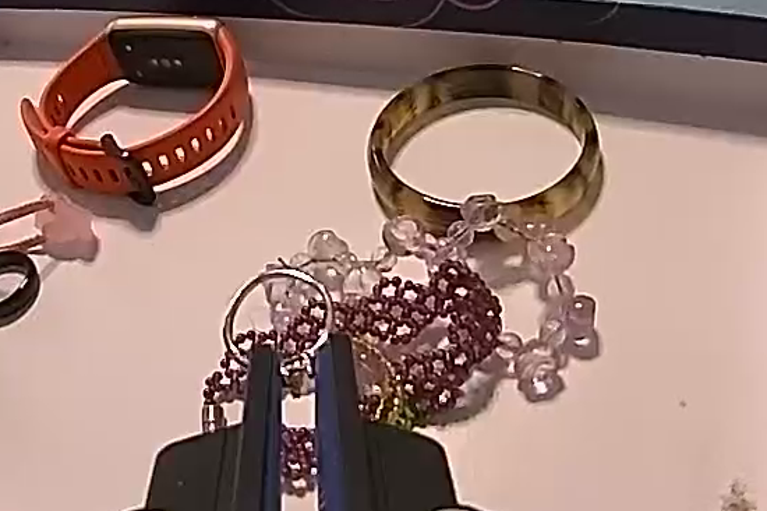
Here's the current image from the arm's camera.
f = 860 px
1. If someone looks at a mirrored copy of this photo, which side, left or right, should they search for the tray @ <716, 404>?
left
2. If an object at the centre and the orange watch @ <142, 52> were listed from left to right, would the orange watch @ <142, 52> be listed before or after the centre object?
before
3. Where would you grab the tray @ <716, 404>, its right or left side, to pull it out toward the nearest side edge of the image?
right
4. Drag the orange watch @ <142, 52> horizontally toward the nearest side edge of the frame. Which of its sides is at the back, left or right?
right
